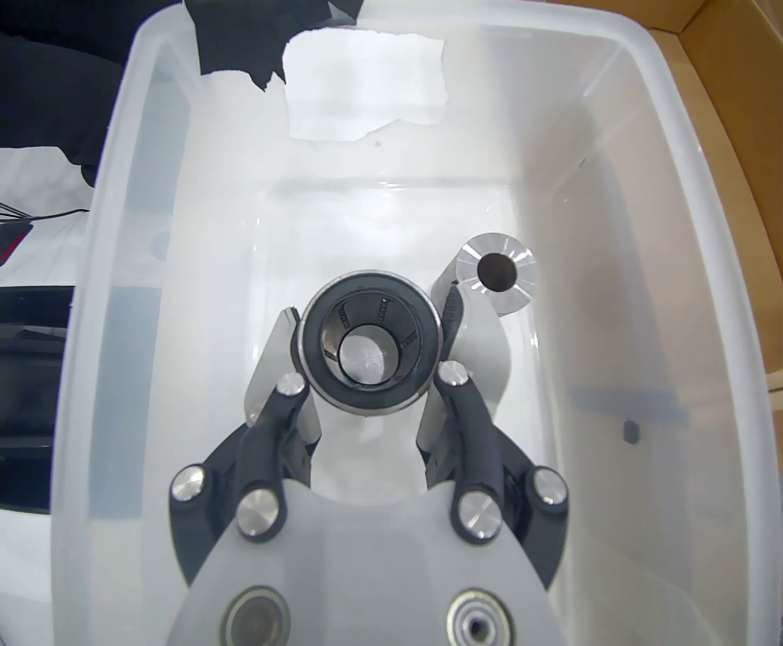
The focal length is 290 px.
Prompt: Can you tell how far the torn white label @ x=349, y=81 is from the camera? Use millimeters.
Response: Around 124 mm.

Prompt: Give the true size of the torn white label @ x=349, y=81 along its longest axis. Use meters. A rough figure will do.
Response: Around 0.07 m.

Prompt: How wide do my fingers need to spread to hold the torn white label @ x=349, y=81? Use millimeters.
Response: Around 46 mm.

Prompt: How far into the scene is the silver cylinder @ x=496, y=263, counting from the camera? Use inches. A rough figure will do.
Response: Around 5 in.

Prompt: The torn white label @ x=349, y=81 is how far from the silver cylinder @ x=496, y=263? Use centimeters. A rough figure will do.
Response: Around 10 cm.

